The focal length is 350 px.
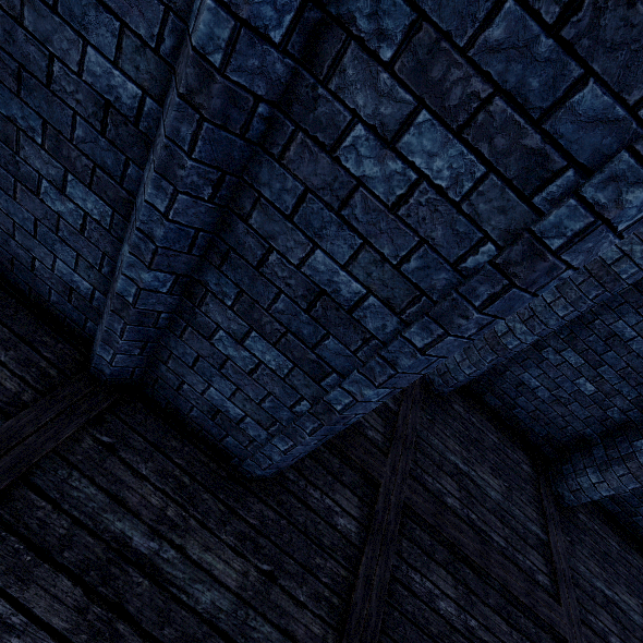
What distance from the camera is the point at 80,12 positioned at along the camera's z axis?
1673 mm

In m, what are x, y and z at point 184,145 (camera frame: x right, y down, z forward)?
(-0.63, -0.81, 1.61)

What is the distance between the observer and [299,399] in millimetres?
2410

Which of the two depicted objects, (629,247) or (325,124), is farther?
(629,247)

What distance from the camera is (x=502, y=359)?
206 inches

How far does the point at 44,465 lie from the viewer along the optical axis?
236cm

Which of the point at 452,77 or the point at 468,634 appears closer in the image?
the point at 452,77

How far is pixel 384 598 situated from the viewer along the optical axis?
10.3ft

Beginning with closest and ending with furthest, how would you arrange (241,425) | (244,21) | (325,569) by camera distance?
1. (244,21)
2. (241,425)
3. (325,569)

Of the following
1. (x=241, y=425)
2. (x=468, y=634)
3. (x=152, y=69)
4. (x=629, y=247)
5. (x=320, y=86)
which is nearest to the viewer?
(x=320, y=86)

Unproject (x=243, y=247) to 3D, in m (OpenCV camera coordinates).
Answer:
(-0.44, -0.41, 1.98)

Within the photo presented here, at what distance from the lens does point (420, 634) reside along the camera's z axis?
10.4ft

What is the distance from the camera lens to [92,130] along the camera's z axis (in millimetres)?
1961

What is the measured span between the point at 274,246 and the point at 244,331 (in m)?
0.66

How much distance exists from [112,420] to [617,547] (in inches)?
329

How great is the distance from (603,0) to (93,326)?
11.2ft

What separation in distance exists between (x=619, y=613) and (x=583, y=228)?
6791 millimetres

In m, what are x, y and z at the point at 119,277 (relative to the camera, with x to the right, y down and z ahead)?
(-1.29, -0.28, 2.21)

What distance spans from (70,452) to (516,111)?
10.8 feet

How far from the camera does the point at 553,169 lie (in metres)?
1.33

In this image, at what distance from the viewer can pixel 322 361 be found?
2.17m

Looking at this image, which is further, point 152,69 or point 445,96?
point 152,69

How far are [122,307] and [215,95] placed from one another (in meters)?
1.51
